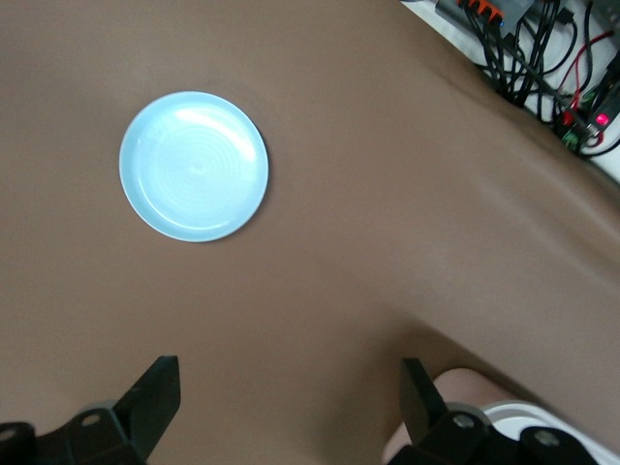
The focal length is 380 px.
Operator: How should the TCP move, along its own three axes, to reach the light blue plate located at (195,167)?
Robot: left by 5.6 inches, up by 4.8 inches, forward by 12.9 inches
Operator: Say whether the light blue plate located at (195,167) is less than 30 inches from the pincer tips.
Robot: yes
